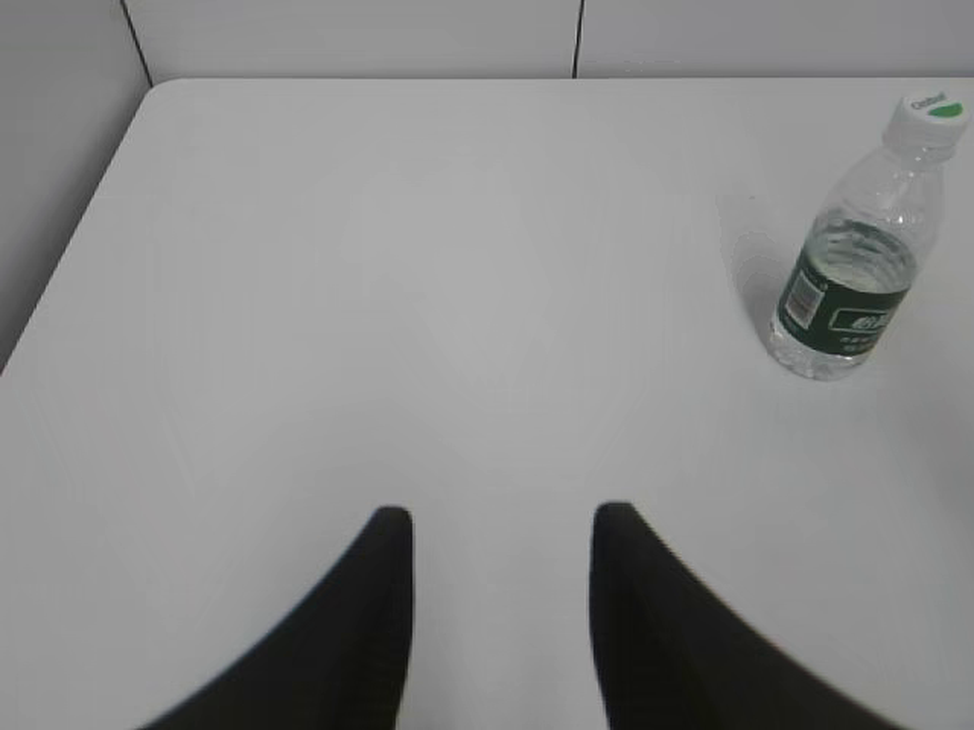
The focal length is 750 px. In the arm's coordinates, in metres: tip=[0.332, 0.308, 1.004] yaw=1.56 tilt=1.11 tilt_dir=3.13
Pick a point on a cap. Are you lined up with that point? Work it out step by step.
Cap: pixel (930, 114)
Going straight down, the gripper lands: below the picture
Gap right in the picture ≈ 0.203 m
Gap up in the picture ≈ 0.257 m
Picture right, in the arm's axes = (cos(yaw), sin(yaw)) = (cos(1.56), sin(1.56)) = (0.011, 1.000)
Picture up, in the arm's axes = (-sin(yaw), cos(yaw)) = (-1.000, 0.011)
Move = gap right × picture right + gap up × picture up = 0.203 × (0.011, 1.000) + 0.257 × (-1.000, 0.011) = (-0.255, 0.206) m
New position = tip + move = (0.332, 0.308) + (-0.255, 0.206) = (0.077, 0.514) m
Length of the move = √((-0.255)² + 0.206²) = 0.328 m
Lined up (within 0.02 m)? 0.328 ≥ 0.02, so no
